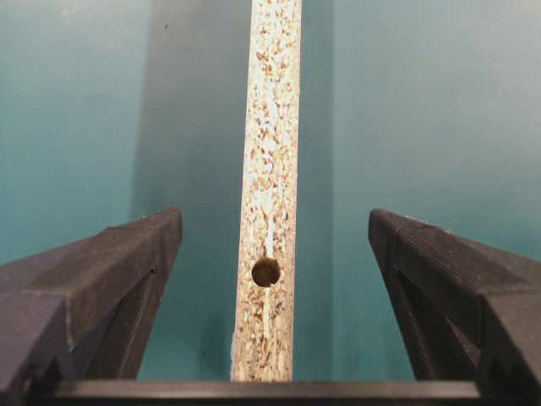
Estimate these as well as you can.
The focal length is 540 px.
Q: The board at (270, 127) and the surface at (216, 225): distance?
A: 5.5 cm.
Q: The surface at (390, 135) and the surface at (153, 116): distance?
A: 8.9 cm.
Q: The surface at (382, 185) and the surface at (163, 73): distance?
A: 9.2 cm.
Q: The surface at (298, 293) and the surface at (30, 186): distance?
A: 10.2 cm.
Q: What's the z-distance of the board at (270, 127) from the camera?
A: 14.6 cm.
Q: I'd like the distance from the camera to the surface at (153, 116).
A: 19.9 cm.
